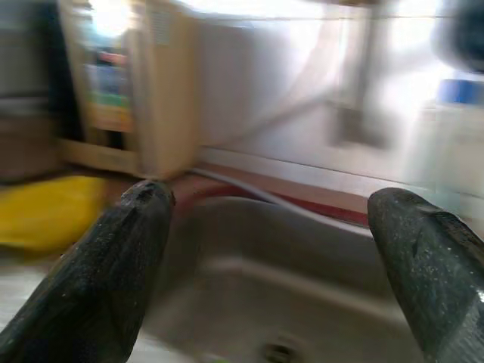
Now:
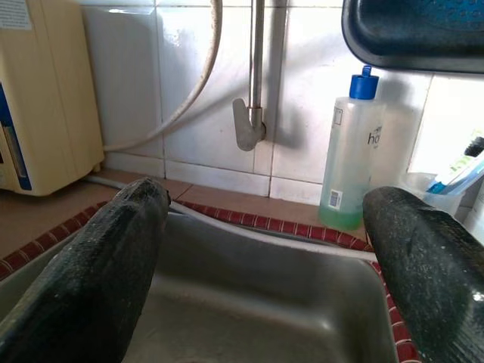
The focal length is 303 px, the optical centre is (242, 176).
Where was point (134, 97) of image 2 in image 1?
[231, 98]
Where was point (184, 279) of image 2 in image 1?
[269, 265]
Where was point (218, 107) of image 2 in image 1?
[309, 108]
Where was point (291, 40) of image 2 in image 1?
[389, 47]
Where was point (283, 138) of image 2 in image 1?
[372, 138]
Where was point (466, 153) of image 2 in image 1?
out of view
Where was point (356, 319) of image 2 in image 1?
hidden
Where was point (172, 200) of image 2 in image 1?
[263, 192]
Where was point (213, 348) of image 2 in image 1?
[297, 328]
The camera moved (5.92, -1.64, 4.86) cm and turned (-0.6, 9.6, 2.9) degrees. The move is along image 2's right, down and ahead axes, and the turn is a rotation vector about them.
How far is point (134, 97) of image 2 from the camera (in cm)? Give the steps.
In image 1: (231, 98)
Lens distortion: small
With the camera's turn undone = (231, 98) rotated by (0.6, -9.6, -2.9) degrees = (175, 95)
Parallax in x = 175 − 134 = 41 px
Pixels from centre = 175 − 242 = -67 px
Depth = (focal length × move right − pixels from centre × move ahead) / parallax = (303 × 5.92 − (-67) × 4.86) / 41 = (1793.76 − (-325.62)) / 41 = 2119.38 / 41 = 51.7 cm
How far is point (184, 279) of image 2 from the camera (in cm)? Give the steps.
In image 1: (269, 265)
Lens distortion: small
With the camera's turn undone = (269, 265) rotated by (0.6, -9.6, -2.9) degrees = (223, 261)
Parallax in x = 223 − 184 = 39 px
Pixels from centre = 223 − 242 = -19 px
Depth = (focal length × move right − pixels from centre × move ahead) / parallax = (303 × 5.92 − (-19) × 4.86) / 39 = (1793.76 − (-92.34)) / 39 = 1886.1 / 39 = 48.4 cm
